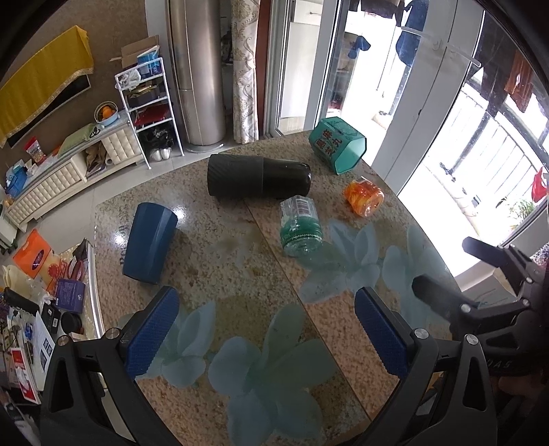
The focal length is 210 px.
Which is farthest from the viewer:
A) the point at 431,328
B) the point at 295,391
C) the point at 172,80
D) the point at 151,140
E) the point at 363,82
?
the point at 363,82

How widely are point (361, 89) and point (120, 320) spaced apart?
2.294 meters

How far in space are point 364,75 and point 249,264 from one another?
6.665 ft

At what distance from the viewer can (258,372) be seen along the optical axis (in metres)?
0.245

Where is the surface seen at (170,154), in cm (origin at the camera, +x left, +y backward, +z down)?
(83.3, -154.6, -61.9)

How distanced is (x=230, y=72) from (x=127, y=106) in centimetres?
77.9

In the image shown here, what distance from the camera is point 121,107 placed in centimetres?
119.5

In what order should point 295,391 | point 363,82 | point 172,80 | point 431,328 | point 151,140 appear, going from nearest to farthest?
point 295,391 < point 431,328 < point 172,80 < point 151,140 < point 363,82

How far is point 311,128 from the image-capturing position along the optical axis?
111.7cm

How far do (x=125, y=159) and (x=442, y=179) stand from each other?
8.886 ft

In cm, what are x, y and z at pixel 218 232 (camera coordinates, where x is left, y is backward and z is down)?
(8.9, -35.7, 0.7)

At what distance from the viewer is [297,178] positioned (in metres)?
0.352

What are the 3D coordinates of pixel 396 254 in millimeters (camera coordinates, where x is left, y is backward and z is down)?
(-244, -353, 50)

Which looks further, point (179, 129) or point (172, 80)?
point (179, 129)

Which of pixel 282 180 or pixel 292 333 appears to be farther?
pixel 282 180

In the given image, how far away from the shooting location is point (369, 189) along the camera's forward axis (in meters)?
0.348

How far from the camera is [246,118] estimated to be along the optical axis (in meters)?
1.435

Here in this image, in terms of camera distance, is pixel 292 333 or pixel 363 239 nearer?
pixel 292 333

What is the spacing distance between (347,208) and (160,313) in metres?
0.386

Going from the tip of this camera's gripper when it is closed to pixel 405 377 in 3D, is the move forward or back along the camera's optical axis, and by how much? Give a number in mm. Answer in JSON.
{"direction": "back", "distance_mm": 85}

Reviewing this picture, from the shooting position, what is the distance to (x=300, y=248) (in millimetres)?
316

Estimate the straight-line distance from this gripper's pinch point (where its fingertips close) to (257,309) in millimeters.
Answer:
185

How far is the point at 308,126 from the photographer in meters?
1.141

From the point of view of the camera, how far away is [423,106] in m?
0.472

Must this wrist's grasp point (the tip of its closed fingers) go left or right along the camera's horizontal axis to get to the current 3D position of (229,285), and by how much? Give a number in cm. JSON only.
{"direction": "left", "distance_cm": 6.2}

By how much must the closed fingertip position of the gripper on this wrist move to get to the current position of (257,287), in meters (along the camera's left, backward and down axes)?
(0.019, -0.181, 0.055)

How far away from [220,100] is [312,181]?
54.47 inches
